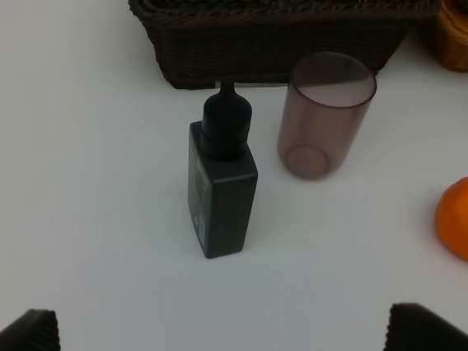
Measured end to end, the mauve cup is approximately 0.110 m.
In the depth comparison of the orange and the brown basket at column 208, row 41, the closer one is the orange.
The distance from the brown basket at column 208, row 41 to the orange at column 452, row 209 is 0.257 m.
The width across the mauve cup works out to 0.064 m.
